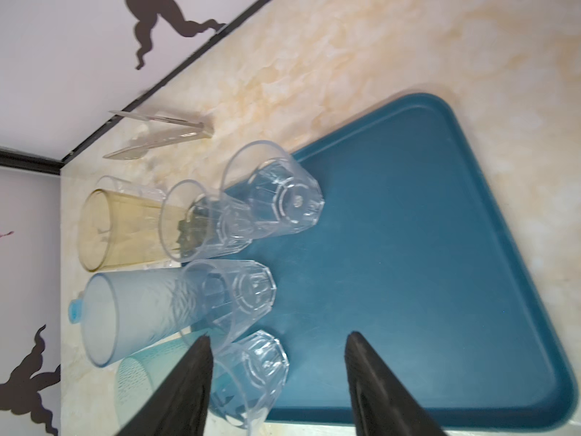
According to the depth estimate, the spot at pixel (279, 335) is 29.8 centimeters from the camera.
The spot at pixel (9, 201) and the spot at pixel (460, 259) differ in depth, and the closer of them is the spot at pixel (460, 259).
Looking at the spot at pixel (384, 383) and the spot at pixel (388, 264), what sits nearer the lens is the spot at pixel (384, 383).
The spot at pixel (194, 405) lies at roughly 7.7 centimeters from the camera.
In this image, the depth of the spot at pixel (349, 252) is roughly 26.4 centimeters.
